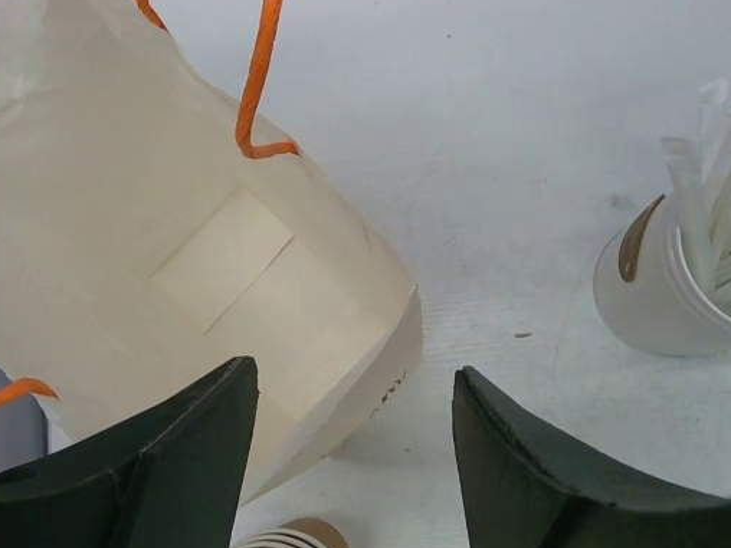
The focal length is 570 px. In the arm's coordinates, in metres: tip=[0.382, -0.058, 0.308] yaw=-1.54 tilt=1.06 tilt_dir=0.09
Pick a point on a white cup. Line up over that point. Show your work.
White cup: at (662, 297)
Going straight down, the gripper lands at: (408, 395)
Gap right in the image: about 0.149 m
Gap up in the image: about 0.053 m
Image right, in the arm's axes = (cos(yaw), sin(yaw)) = (cos(-1.54), sin(-1.54)) = (0.031, -1.000)
Image up, in the arm's axes = (-sin(yaw), cos(yaw)) = (1.000, 0.031)
Move = gap right * image right + gap up * image up = 0.149 * (0.031, -1.000) + 0.053 * (1.000, 0.031) = (0.058, -0.147) m
New position = tip + move = (0.382, -0.058) + (0.058, -0.147) = (0.440, -0.205) m
Distance to move = sqrt(0.058^2 + (-0.147)^2) = 0.158 m
Already lined up (within 0.02 m)? 0.158 >= 0.02, so no
